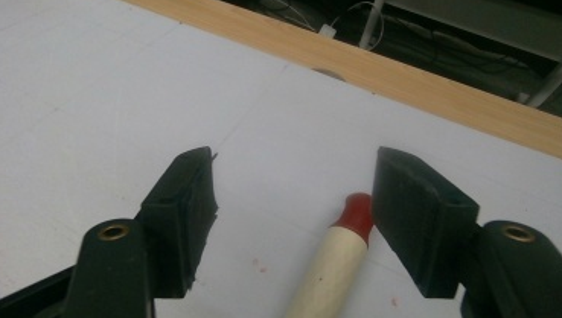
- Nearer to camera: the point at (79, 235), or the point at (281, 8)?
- The point at (79, 235).
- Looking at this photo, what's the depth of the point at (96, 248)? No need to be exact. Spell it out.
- Six centimetres.
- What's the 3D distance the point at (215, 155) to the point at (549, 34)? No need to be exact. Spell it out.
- One hundred fifty-six centimetres.
